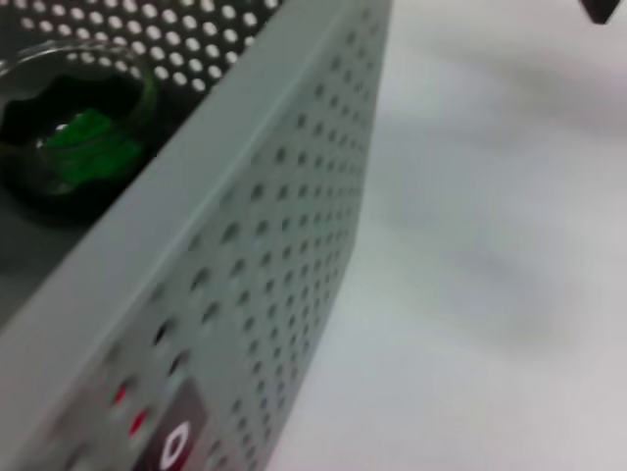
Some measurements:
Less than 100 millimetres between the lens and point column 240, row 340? nope
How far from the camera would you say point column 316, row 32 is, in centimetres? 9.4 centimetres
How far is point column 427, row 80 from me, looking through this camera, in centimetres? 33.3 centimetres
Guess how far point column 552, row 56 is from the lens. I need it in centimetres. 34.6 centimetres
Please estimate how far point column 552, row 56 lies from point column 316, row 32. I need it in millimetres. 297 millimetres
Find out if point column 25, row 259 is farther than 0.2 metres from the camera yep
